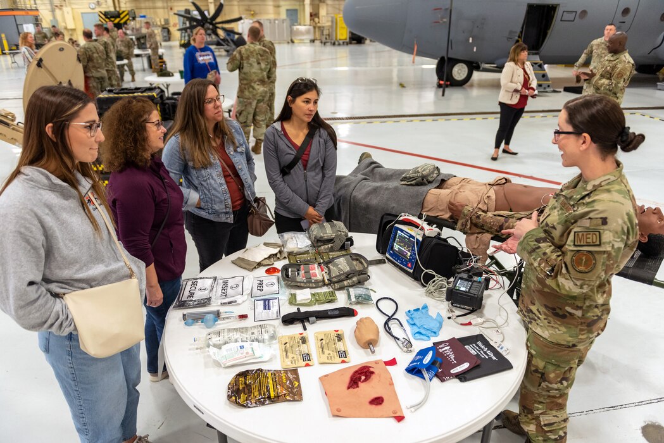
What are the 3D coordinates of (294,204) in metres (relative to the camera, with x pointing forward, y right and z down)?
(2.99, -0.27, -0.12)

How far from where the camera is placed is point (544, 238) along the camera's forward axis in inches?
67.7

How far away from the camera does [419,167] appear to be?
12.1 ft

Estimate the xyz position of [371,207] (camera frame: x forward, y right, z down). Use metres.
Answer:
(3.50, 0.32, -0.12)

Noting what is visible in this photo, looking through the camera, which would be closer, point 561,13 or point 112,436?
point 112,436

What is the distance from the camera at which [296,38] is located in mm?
29547

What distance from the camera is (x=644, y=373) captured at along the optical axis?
2717mm

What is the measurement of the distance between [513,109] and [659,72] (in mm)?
10879

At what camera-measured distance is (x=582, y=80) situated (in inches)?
494

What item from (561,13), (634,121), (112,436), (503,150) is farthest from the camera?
(561,13)

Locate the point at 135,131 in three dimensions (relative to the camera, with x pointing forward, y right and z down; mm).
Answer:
(1958, -899, -413)

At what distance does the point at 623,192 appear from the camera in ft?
5.08

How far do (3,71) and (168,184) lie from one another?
18.6 metres

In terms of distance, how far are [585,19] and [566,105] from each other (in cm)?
1103

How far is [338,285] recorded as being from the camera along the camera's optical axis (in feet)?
7.30

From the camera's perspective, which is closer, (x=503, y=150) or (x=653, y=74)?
(x=503, y=150)

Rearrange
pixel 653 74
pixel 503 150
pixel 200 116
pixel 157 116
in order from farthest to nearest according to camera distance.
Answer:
pixel 653 74
pixel 503 150
pixel 200 116
pixel 157 116

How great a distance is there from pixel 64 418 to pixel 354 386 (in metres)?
1.87

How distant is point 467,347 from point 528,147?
6185mm

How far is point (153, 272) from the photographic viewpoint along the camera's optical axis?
2.09 m

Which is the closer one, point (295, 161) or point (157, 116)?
point (157, 116)

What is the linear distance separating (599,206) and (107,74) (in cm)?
1123

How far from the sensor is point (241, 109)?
655 cm
